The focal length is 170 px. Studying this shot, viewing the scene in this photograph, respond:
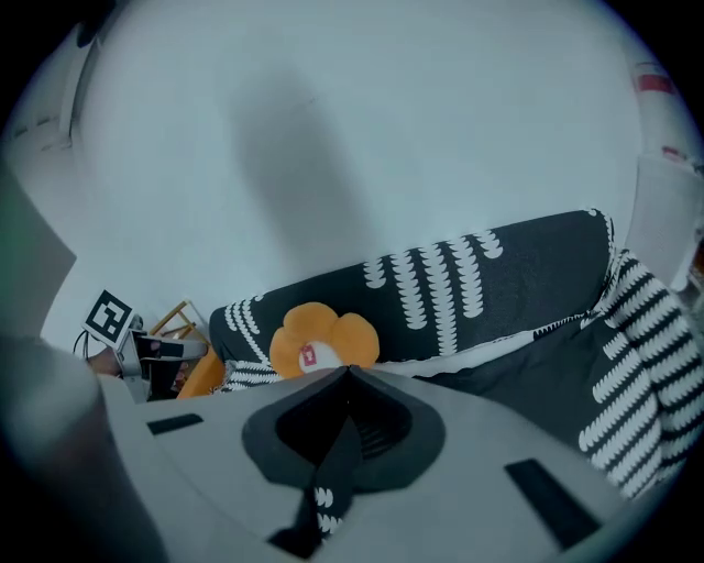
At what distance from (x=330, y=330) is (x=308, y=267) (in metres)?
0.177

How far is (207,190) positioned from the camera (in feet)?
1.103

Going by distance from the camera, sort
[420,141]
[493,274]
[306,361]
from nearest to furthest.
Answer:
[420,141], [493,274], [306,361]

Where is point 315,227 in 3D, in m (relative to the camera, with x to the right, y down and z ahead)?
(-0.085, -0.139, 0.371)

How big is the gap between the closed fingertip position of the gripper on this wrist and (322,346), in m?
0.295

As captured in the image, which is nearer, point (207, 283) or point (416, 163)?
point (416, 163)

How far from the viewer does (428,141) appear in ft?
0.767

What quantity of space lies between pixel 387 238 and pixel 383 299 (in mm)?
139

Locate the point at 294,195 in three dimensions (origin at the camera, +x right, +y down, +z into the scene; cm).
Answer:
(-12.8, -20.4, 33.2)

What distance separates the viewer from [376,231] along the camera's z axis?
357 millimetres

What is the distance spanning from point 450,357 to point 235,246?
682 millimetres

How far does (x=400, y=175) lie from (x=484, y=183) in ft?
0.580

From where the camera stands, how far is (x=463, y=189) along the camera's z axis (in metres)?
0.271

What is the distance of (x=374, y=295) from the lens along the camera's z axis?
0.374m

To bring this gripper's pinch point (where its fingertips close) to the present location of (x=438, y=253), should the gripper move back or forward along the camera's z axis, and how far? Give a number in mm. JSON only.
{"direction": "forward", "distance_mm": 216}

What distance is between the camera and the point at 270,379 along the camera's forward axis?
562 mm

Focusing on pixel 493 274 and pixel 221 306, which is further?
pixel 221 306

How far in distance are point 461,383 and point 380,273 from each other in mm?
330

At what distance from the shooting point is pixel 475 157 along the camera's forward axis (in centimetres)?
22.9

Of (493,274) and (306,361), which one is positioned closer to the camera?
(493,274)

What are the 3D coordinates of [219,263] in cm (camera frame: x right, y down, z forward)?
(-45.4, -8.1, 48.2)

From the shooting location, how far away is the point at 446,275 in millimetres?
318

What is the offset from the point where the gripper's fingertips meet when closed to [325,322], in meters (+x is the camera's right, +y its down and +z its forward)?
(-0.054, 0.030, 0.269)

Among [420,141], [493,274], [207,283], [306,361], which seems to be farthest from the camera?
[207,283]

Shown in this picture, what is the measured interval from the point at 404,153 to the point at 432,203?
0.115 meters

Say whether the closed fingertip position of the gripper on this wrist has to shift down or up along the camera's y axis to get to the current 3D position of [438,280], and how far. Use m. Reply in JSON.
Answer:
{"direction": "up", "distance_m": 0.065}

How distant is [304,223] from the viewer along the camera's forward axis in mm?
369
